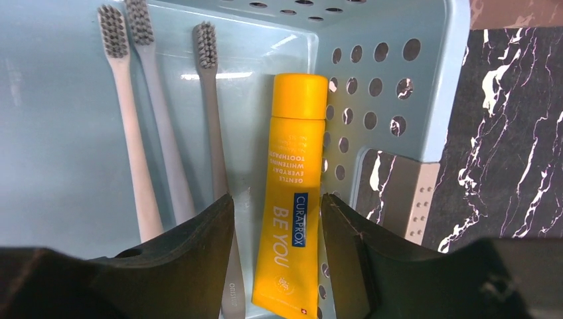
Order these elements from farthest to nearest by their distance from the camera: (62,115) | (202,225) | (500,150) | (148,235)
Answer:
1. (500,150)
2. (148,235)
3. (62,115)
4. (202,225)

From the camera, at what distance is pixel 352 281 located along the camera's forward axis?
0.288 feet

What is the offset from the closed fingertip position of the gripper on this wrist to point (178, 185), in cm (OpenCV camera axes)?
(-4.6, -0.5, 0.2)

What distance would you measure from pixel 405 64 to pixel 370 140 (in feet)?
0.114

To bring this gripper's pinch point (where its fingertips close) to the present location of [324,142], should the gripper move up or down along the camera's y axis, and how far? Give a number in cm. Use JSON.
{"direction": "up", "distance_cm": 2.9}

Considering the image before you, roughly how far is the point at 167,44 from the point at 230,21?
0.032 metres

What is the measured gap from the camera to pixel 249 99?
6.16 inches

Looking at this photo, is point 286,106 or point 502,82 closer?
point 286,106

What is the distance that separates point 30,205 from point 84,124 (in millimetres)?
45

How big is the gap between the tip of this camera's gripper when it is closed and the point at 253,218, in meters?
0.034

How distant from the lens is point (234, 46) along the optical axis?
0.146 metres

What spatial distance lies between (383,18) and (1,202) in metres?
0.181

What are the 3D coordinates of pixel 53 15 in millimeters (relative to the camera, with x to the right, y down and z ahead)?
(-92, -59, 115)

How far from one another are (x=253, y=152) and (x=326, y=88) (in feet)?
0.178

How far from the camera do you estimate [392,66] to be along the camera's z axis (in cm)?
11.7

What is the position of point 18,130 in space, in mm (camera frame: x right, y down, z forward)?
(-111, -13, 121)

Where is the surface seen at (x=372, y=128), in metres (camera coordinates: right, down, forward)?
(0.041, -0.015, 0.130)

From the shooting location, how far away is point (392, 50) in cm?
11.6

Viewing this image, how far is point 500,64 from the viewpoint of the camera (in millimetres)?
234

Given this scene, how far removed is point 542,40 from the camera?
0.811ft

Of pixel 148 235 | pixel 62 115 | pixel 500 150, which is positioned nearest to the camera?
pixel 62 115

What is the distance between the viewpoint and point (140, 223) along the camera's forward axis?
149mm

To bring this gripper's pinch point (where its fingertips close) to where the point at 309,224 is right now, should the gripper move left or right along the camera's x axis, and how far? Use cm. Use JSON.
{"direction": "right", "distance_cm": 2.3}

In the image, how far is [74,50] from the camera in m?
0.120

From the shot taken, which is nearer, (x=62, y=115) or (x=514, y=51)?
(x=62, y=115)

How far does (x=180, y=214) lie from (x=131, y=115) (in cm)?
5.7

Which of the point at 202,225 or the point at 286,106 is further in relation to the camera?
the point at 286,106
